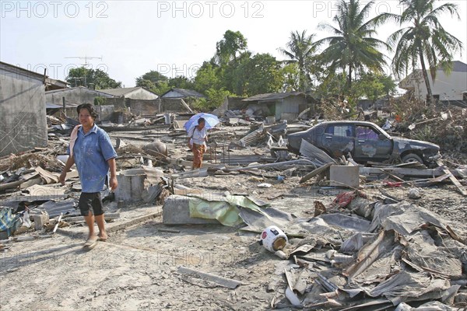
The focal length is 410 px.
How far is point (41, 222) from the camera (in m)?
6.41
